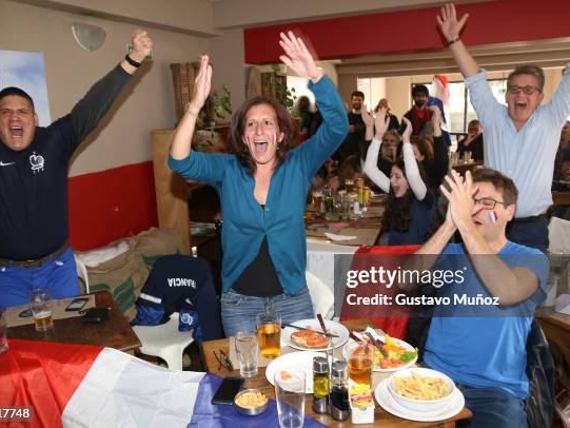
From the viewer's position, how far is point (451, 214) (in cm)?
187

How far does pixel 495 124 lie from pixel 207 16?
166 inches

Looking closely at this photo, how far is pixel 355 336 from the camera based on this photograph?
1836 millimetres

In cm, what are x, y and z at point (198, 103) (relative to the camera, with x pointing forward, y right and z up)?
(211, -37, 47)

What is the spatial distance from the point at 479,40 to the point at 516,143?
3.15 metres

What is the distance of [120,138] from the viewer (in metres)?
4.89

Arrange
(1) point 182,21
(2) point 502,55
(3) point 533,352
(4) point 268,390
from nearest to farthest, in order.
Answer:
(4) point 268,390 < (3) point 533,352 < (1) point 182,21 < (2) point 502,55

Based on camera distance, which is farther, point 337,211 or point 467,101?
point 467,101

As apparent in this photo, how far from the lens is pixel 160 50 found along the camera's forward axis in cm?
551

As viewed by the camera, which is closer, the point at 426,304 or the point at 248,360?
the point at 248,360

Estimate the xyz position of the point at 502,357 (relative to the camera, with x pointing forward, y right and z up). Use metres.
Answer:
(1.92, 0.83, -0.55)

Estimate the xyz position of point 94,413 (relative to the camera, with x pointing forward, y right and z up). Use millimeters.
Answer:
(1486, -574, -600)

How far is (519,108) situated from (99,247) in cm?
366

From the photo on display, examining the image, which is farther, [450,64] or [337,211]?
[450,64]

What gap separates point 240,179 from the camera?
2.17 m

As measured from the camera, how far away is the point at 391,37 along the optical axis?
231 inches

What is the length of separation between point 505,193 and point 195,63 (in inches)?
175

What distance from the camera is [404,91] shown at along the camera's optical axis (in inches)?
672

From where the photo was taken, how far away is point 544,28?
5.43 m

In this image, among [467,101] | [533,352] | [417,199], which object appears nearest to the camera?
[533,352]

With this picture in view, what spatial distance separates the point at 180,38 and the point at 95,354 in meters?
5.03

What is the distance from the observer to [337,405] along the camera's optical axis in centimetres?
140

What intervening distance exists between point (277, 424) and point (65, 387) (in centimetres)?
68
